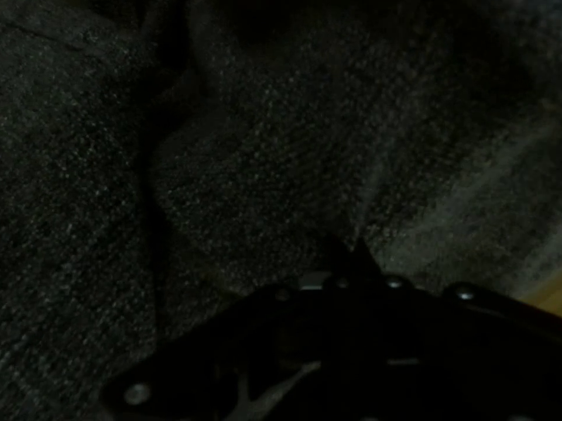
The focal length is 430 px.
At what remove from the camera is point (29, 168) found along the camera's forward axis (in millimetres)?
196

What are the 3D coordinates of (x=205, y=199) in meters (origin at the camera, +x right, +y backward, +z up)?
(-0.032, -0.177, 0.004)

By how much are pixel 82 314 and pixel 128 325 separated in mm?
19

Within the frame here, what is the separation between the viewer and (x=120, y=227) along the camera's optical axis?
18.5 cm

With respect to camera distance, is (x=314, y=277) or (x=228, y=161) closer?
(x=314, y=277)

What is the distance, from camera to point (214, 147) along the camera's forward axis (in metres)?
0.18

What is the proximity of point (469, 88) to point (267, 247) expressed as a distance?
92 millimetres

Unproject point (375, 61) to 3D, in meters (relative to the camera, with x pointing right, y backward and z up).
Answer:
(0.031, -0.144, 0.050)

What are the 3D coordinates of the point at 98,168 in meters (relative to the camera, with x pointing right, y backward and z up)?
(-0.083, -0.194, 0.019)

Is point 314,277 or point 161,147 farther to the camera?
point 161,147

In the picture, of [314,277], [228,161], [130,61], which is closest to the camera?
[314,277]

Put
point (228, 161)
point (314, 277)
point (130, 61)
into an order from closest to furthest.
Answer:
point (314, 277) < point (228, 161) < point (130, 61)

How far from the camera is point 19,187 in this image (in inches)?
7.58

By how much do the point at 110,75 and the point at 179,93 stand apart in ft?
0.12

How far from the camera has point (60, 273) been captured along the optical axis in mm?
175

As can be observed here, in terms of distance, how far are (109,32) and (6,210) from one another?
12.8 cm

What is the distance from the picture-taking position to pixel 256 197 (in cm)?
17.3

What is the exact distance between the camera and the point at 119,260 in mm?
181

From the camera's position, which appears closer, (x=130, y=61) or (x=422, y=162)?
(x=422, y=162)

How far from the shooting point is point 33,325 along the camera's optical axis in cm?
17.0

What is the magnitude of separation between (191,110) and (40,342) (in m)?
0.12

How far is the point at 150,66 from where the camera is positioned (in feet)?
0.78

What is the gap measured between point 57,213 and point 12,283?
3.4cm
